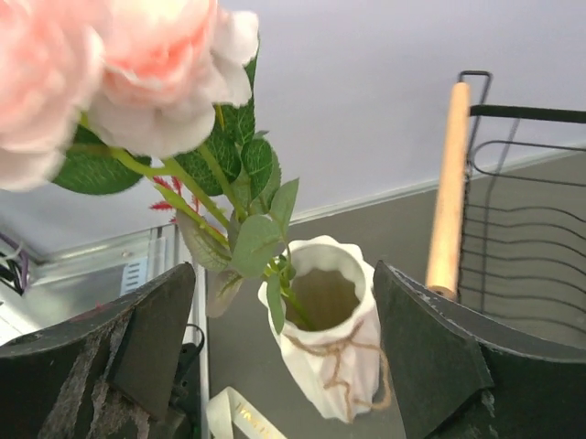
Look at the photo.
The vase at (x=329, y=358) closer than 13 cm to the fingertips? Yes or no? Yes
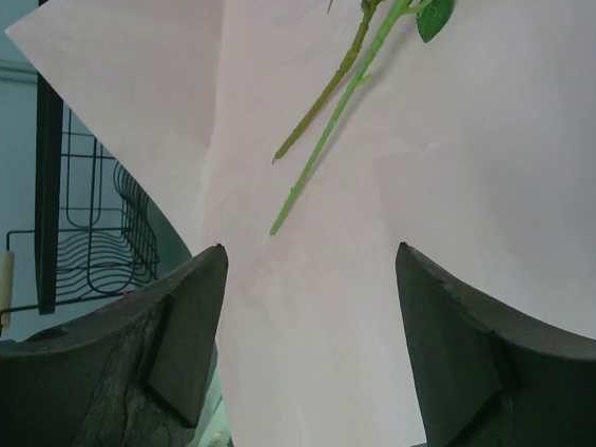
The pink paper at (x=512, y=152) closer than 22 cm to the fingertips? Yes or no? Yes
